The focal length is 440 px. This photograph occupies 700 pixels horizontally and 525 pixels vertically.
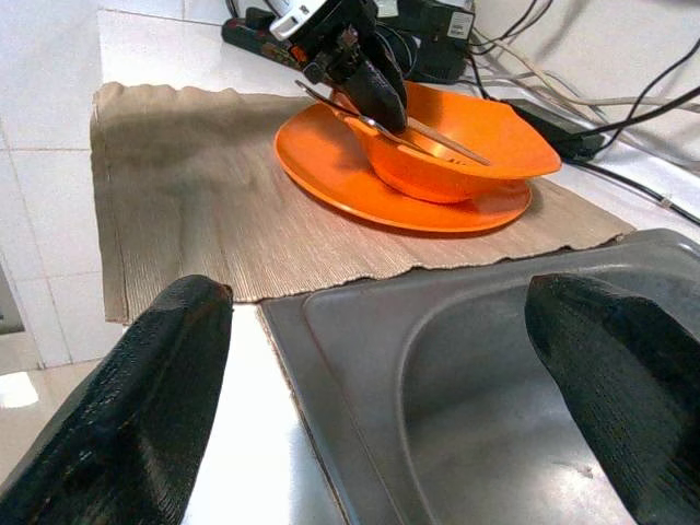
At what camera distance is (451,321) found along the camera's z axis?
0.928 ft

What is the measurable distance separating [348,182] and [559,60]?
0.41 metres

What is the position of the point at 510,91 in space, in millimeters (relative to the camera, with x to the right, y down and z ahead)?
(238, -253, 644)

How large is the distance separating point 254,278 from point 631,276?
12.10 inches

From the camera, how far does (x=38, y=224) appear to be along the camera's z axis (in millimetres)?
839

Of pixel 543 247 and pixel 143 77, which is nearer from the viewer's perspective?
pixel 543 247

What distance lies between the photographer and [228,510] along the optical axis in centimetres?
15.1

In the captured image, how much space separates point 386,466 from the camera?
173 millimetres

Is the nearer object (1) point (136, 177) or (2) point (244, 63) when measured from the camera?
(1) point (136, 177)

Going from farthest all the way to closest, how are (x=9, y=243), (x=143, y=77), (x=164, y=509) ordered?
(x=9, y=243)
(x=143, y=77)
(x=164, y=509)

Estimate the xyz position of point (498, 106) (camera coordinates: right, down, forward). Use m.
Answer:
(0.140, -0.146, 0.409)

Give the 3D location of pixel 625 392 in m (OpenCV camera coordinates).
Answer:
(0.044, 0.021, 0.070)

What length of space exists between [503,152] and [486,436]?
0.819 feet

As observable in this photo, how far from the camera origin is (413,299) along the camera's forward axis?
263 mm

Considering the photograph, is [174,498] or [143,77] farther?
[143,77]

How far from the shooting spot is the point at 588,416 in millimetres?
80

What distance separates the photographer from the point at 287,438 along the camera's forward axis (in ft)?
0.58

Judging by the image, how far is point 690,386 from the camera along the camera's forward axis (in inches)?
2.33

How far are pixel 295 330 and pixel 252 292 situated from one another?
0.112ft

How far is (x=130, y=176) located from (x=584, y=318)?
312mm

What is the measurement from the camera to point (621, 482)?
73mm

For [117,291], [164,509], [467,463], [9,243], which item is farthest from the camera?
[9,243]
